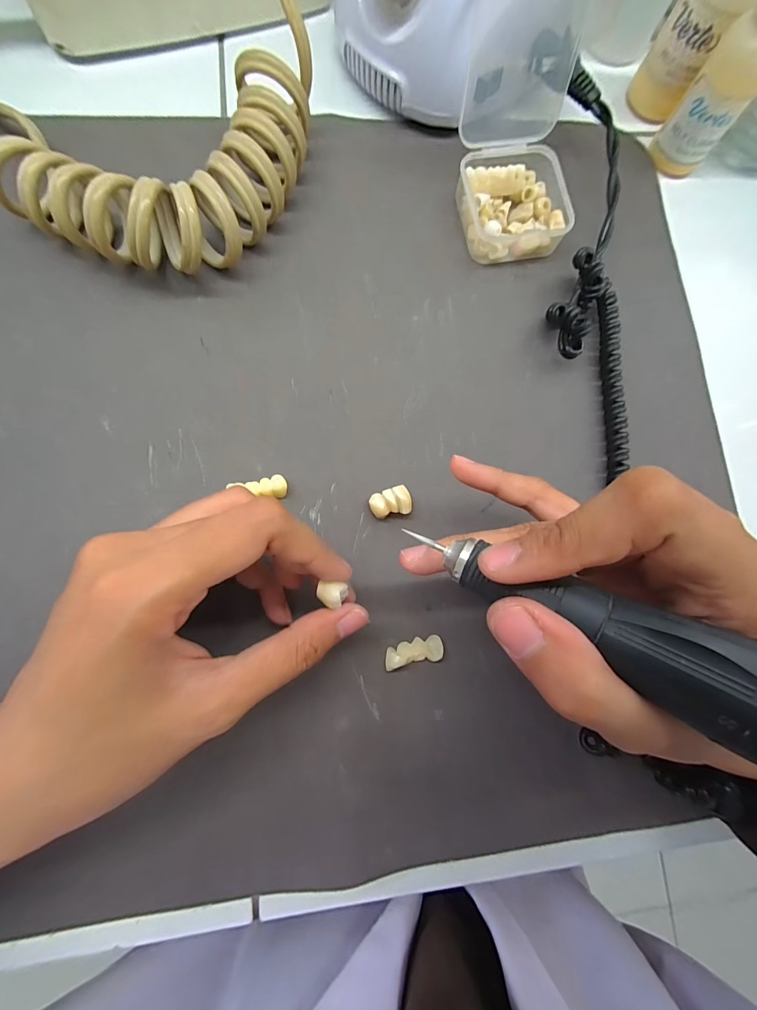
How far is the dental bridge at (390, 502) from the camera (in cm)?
17.7
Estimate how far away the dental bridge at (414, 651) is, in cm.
16.7
